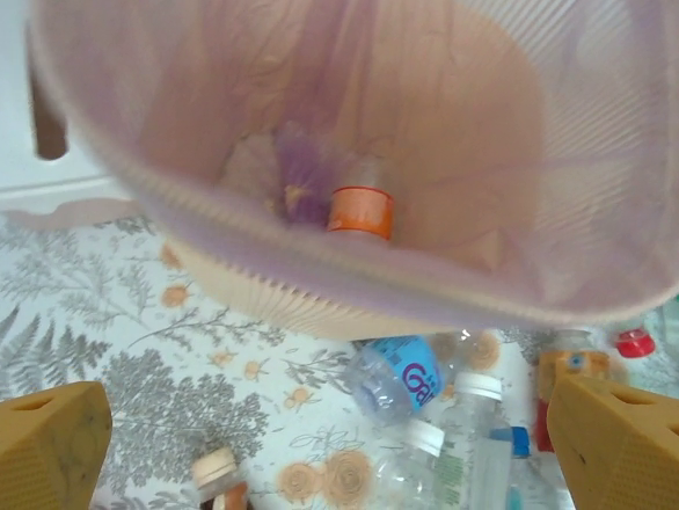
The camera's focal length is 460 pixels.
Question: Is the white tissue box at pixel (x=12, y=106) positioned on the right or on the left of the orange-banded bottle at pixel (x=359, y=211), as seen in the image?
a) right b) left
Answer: b)

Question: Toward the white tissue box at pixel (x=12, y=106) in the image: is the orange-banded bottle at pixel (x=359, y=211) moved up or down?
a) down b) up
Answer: b)

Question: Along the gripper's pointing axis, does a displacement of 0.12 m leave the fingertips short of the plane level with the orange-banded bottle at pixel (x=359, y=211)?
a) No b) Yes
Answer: b)

